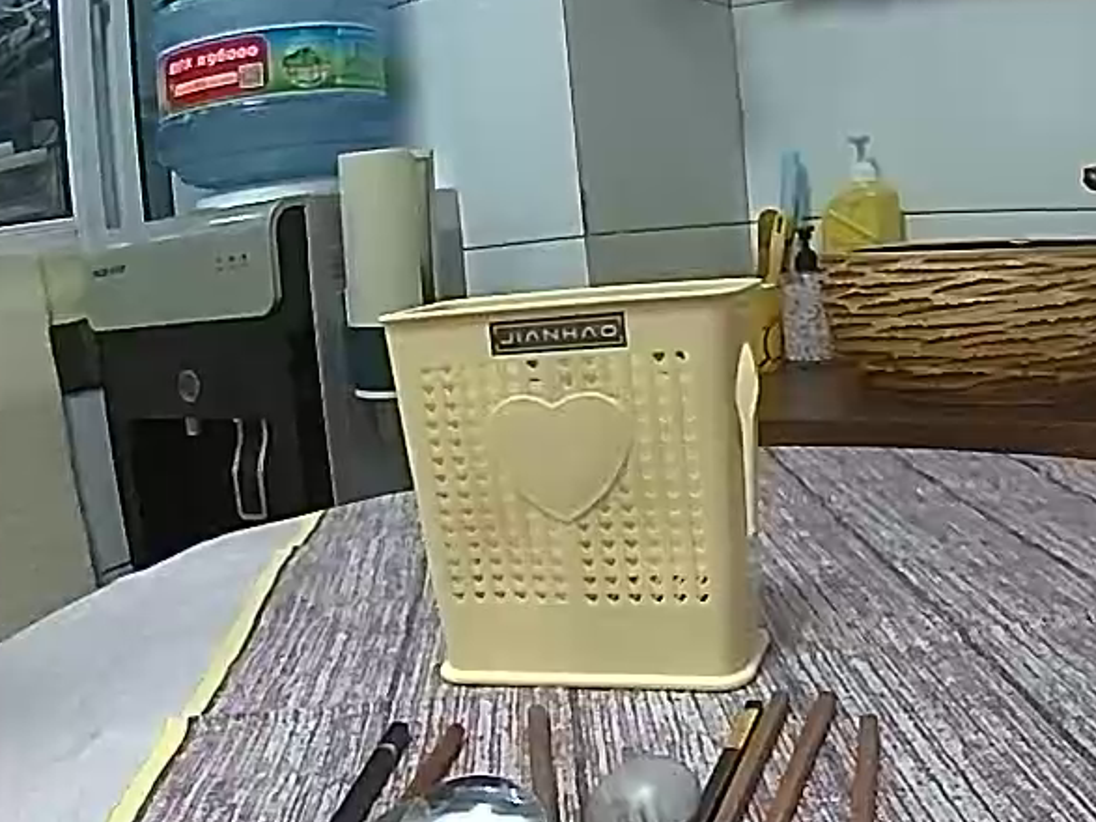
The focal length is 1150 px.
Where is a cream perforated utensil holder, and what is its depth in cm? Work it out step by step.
Pixel: (581, 428)
Edge pixels: (573, 291), (577, 682)
Span in the image = sqrt((577 - 573)^2 + (682 - 291)^2) = 391 px
True span ≈ 15.5 cm
Distance from the camera = focal length * true span / span in the image = 1150 * 15.5 / 391 = 45.6 cm
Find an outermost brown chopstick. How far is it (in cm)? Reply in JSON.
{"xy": [861, 791], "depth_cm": 35.7}
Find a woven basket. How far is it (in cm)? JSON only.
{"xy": [986, 318], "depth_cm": 95.1}
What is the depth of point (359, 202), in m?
0.990
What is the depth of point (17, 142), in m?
1.105
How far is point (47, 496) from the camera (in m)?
1.120
